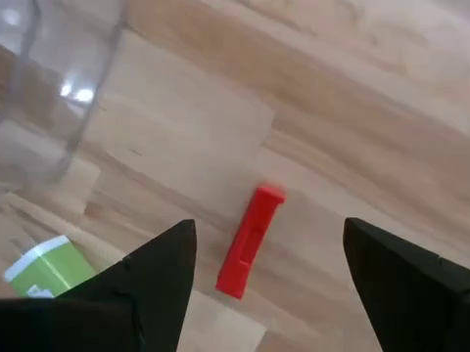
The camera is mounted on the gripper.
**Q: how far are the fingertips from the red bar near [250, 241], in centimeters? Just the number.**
5.9

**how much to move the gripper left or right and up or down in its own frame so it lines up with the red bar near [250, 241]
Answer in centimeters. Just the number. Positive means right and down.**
(-0.9, 3.4)

